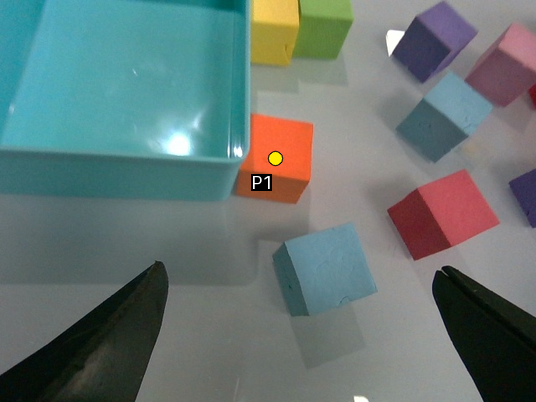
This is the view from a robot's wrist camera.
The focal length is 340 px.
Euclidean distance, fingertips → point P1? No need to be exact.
approximately 20 centimeters
